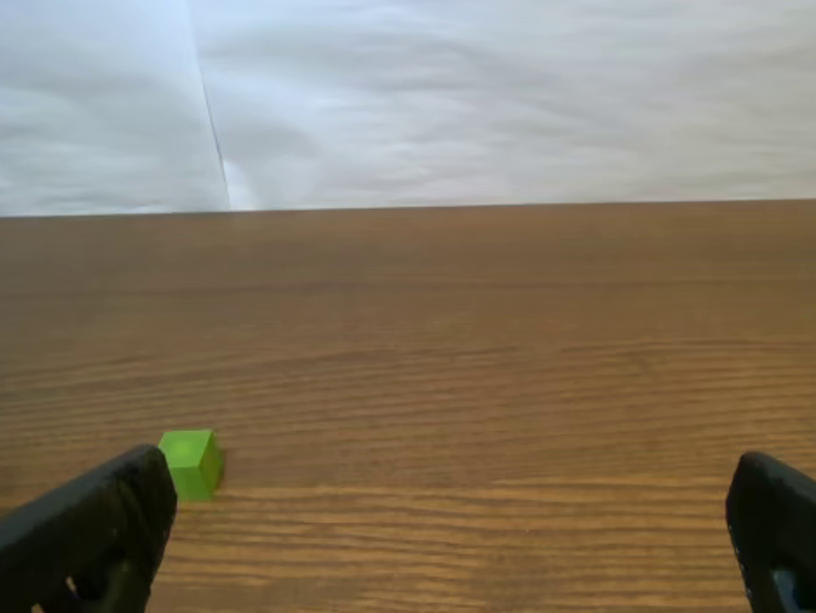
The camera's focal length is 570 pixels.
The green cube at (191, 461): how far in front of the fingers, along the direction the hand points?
Approx. 146 millimeters
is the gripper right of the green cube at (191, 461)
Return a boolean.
True
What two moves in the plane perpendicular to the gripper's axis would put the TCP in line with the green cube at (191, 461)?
Left: 136 millimeters, then down: 138 millimeters
